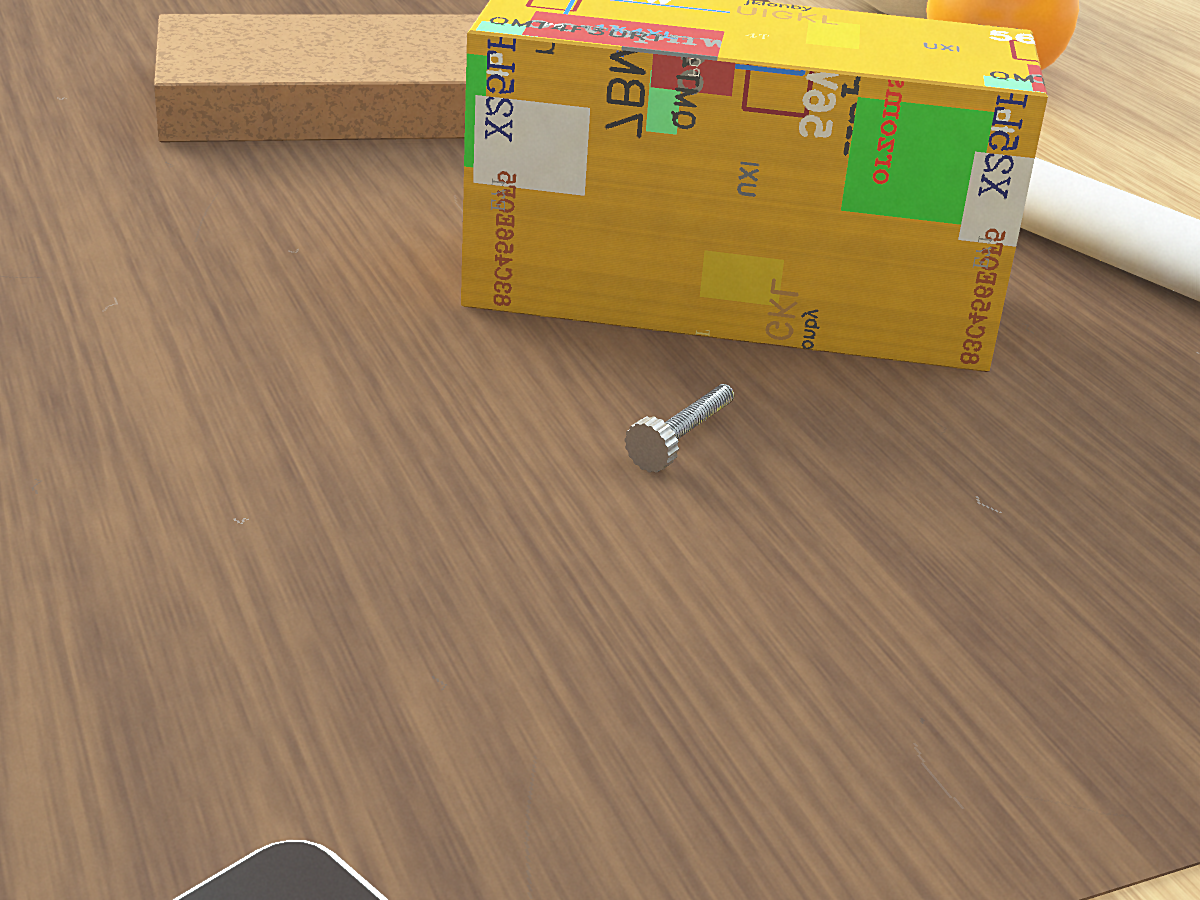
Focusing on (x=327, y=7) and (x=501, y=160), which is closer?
(x=501, y=160)

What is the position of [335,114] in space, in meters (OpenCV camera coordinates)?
(-0.099, -0.126, 0.629)

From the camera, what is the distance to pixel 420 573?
15.93 inches

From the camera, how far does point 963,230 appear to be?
1.598 feet

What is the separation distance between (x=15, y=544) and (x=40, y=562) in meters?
0.010

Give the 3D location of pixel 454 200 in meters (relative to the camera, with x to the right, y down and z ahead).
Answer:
(-0.051, -0.088, 0.594)

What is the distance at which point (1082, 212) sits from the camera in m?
0.573

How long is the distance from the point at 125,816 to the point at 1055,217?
385 millimetres

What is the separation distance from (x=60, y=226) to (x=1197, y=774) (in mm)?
391

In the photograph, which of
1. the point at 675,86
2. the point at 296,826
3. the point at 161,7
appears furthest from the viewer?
the point at 161,7

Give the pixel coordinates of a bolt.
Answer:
(662, 439)

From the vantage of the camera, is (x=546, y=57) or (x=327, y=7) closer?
(x=546, y=57)

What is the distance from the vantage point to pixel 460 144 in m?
0.639

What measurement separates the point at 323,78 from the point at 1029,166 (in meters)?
0.276

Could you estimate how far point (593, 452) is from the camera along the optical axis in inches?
17.98

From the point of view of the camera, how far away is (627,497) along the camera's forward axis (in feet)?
1.440

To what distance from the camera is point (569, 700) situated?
1.209 feet

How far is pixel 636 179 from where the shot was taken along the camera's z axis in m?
0.494
